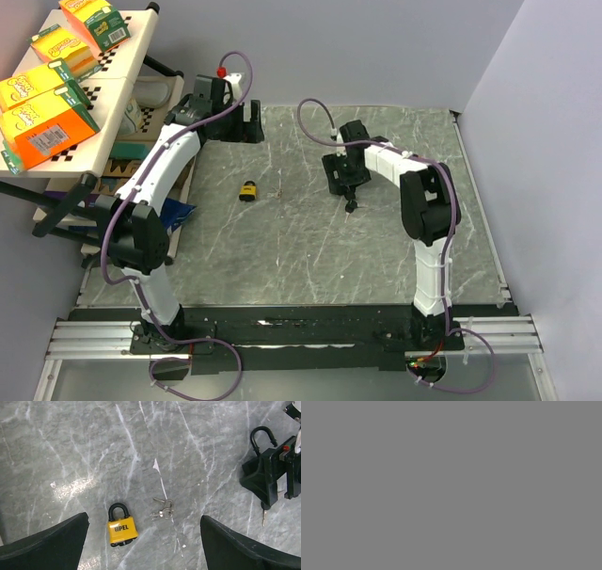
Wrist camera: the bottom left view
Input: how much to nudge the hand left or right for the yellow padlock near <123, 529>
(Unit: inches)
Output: Left: 1.6 in
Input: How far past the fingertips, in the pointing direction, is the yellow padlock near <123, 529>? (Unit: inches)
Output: 3.2 in
